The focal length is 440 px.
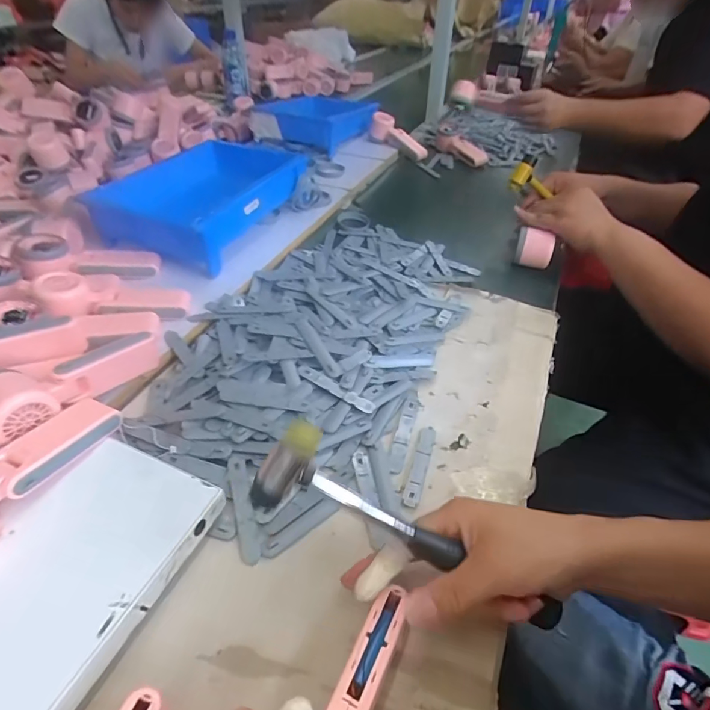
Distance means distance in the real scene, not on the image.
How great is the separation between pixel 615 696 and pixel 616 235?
515 millimetres

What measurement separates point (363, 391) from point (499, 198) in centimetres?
75.8

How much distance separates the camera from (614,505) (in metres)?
0.614

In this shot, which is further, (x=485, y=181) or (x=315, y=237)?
(x=485, y=181)

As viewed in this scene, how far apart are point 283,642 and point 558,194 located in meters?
0.758

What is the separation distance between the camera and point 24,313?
0.478 m

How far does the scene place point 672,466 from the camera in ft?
1.985

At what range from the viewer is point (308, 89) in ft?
5.387

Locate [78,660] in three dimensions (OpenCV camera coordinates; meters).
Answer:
(-0.175, 0.193, 0.280)

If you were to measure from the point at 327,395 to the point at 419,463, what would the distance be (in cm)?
11.7

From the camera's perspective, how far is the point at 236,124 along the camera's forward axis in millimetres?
1105

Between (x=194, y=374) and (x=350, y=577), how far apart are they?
0.887 feet

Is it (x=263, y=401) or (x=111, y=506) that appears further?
(x=263, y=401)

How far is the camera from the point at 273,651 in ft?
1.039

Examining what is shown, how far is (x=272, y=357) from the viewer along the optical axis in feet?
1.630

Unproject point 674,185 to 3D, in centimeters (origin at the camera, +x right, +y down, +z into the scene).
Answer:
(56.4, -30.0, 78.2)

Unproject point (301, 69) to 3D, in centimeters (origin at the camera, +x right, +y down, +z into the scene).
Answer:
(-19.5, -104.4, 161.9)

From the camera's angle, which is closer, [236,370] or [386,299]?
[236,370]

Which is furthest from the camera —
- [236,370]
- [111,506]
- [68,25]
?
[68,25]

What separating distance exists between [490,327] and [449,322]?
54 mm

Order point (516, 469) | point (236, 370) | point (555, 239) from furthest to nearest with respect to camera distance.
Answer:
point (555, 239)
point (236, 370)
point (516, 469)

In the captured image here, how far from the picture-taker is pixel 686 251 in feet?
1.879

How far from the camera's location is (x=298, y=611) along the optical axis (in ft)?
1.105
